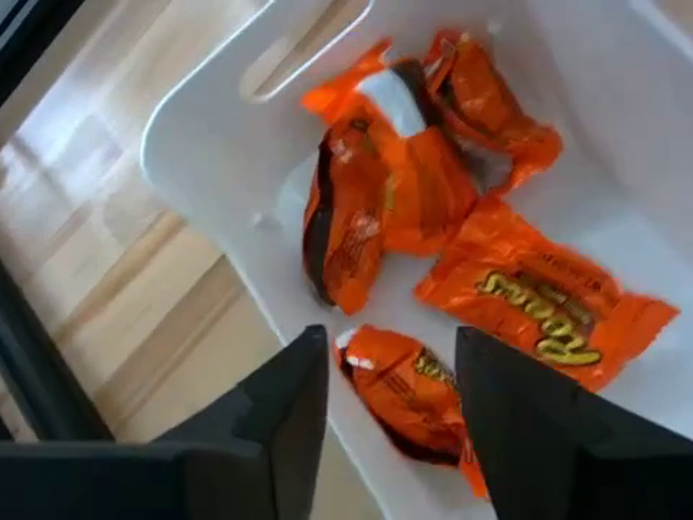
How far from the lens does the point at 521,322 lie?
0.519 feet

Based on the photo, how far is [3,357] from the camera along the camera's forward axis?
0.248 meters

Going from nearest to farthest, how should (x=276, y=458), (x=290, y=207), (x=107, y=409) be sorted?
1. (x=276, y=458)
2. (x=290, y=207)
3. (x=107, y=409)

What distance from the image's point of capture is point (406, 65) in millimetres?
174

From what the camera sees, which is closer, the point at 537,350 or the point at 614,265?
the point at 537,350

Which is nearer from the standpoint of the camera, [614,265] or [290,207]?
[614,265]

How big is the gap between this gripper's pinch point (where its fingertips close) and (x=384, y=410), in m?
0.074

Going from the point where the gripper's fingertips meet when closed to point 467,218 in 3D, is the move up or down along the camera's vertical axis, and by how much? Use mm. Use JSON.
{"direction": "up", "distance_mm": 35}

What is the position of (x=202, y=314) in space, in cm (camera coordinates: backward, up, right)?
(-23.4, -2.7, -7.2)

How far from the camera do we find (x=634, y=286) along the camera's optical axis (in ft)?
0.576

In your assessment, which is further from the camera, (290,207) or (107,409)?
(107,409)

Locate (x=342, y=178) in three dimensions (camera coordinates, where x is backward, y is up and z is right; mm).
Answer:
(-189, 33, -1)

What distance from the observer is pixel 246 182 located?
0.195 metres

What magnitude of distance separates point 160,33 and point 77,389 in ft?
0.655

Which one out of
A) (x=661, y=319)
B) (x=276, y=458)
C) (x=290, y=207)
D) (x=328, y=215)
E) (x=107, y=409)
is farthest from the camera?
(x=107, y=409)

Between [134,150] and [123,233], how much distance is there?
0.046m

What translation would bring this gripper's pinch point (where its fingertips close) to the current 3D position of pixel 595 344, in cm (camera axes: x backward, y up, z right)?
(-3.7, -0.7, 6.8)

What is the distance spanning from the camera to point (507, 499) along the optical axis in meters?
0.078

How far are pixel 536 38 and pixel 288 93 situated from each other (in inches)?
3.59

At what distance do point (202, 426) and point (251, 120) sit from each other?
13.9 cm

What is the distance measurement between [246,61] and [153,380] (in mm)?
166

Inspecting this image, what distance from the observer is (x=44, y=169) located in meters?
0.277

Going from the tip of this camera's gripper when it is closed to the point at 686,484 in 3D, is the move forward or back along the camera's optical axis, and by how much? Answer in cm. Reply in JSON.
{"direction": "back", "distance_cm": 6.8}

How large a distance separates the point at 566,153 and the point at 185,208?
149 millimetres

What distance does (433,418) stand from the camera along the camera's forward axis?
171 millimetres

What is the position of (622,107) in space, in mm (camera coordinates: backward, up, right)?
(-146, 48, 87)

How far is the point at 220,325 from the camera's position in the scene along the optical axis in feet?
0.755
